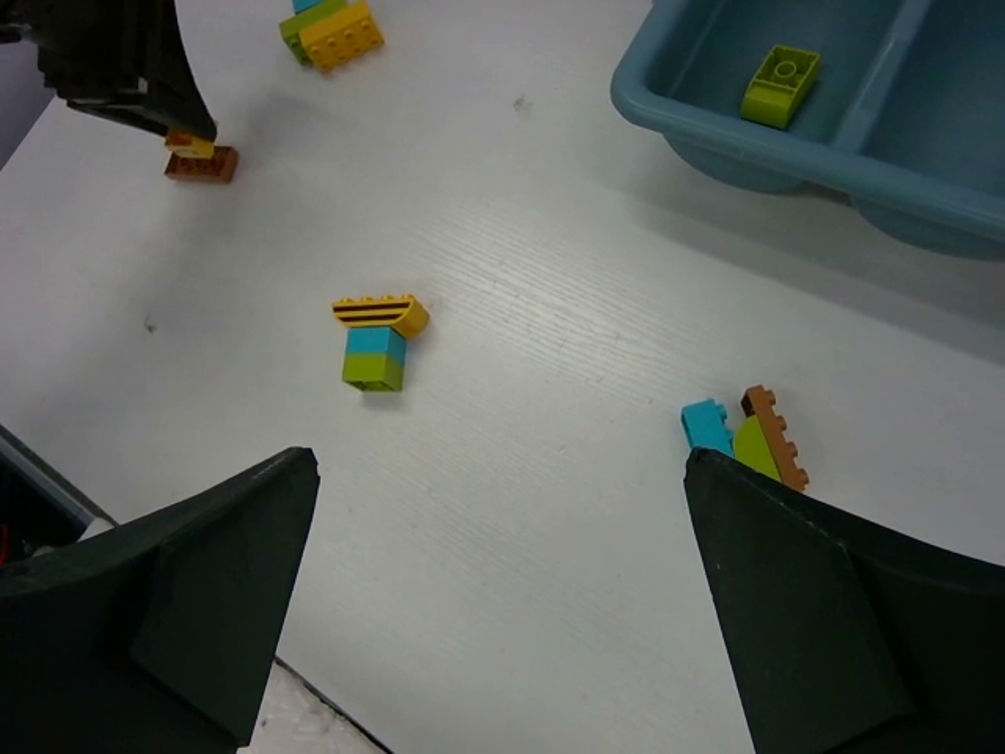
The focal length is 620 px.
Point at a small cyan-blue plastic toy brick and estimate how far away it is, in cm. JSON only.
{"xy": [702, 420], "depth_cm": 35.7}
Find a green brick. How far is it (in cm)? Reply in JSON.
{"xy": [782, 79], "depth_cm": 40.8}
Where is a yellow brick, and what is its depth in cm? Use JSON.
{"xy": [339, 38], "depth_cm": 52.1}
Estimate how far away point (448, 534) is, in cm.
40.6
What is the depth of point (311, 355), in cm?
47.0
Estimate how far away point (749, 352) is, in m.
0.390
